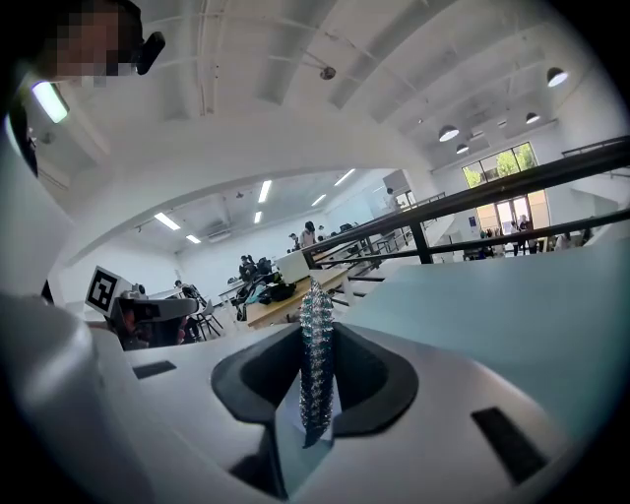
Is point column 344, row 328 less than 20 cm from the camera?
Yes.
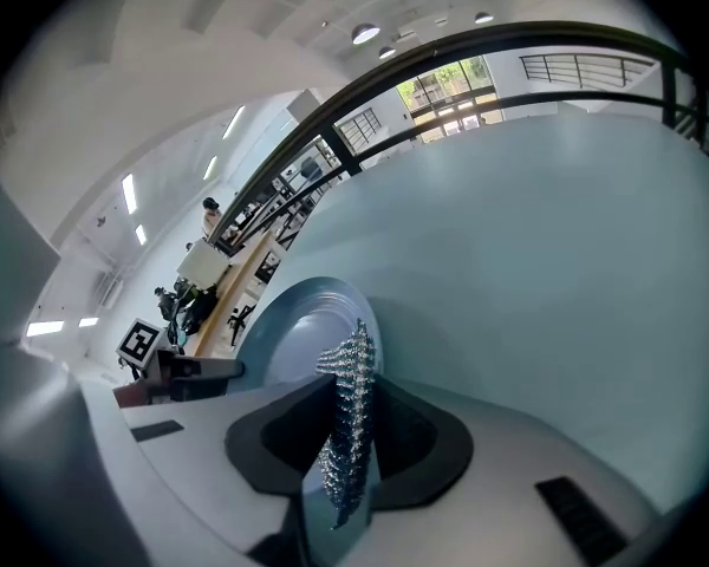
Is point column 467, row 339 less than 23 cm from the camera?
Yes.
